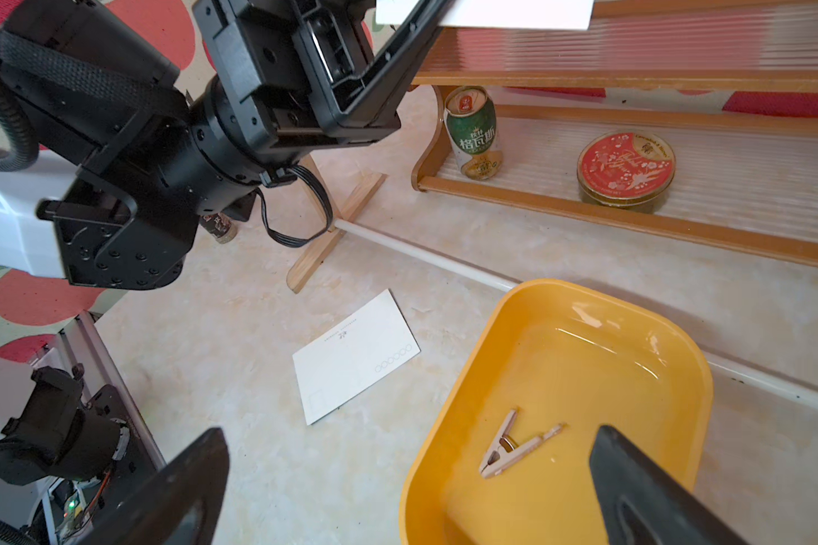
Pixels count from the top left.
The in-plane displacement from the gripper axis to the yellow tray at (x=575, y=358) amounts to 16.1cm right and 17.0cm down.
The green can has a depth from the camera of 46.0cm.
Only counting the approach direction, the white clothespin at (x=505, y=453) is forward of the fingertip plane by 15.1cm.
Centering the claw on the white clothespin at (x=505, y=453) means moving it 8.5cm right and 21.4cm down.
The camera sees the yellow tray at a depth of 35.9cm.
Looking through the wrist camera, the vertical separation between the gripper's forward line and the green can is 1.2cm up.
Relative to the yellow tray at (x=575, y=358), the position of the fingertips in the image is lower.
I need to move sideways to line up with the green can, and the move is 7.7cm right.
